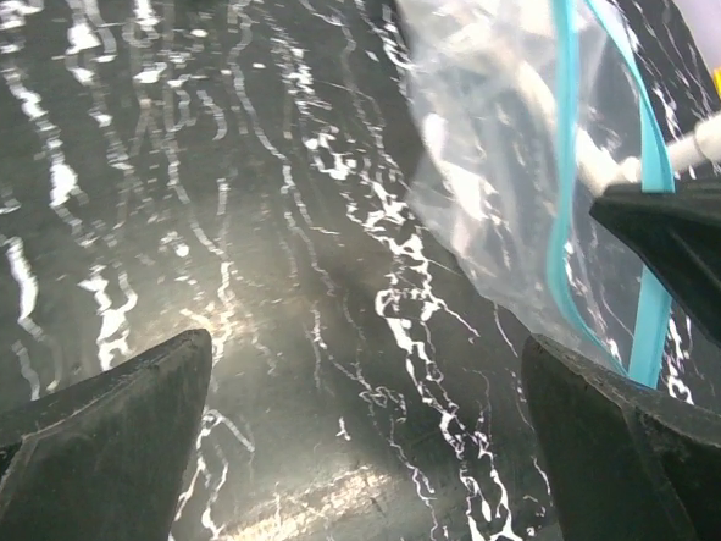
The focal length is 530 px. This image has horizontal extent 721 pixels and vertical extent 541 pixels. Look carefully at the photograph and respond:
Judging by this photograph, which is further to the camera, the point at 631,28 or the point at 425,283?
the point at 631,28

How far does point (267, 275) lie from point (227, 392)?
8.4cm

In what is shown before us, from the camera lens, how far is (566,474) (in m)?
0.114

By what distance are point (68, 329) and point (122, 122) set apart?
14.4 cm

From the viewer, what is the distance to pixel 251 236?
376mm

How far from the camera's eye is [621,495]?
0.089 metres

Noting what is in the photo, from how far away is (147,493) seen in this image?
4.26 inches

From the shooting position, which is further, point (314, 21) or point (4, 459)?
point (314, 21)

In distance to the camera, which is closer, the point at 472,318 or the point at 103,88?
the point at 103,88

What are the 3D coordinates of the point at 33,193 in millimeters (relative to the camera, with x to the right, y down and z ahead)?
(-204, -48, 333)

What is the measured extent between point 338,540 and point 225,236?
0.715 ft

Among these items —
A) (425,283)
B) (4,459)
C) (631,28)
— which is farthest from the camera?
(631,28)

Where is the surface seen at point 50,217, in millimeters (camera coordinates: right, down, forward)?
(-194, -33, 333)

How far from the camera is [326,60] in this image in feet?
1.442

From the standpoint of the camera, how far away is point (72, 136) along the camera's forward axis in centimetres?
35.1

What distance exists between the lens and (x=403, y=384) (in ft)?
1.271

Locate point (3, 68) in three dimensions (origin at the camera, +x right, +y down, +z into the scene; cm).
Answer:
(-23.2, -13.0, 34.6)

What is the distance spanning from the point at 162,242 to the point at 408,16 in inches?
12.05

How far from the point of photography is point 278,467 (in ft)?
1.117

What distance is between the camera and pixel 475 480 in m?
0.387

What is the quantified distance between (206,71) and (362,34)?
144 mm

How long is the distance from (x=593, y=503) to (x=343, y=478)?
27.7cm

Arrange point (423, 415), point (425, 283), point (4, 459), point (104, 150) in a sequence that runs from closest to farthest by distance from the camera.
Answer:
point (4, 459), point (104, 150), point (423, 415), point (425, 283)
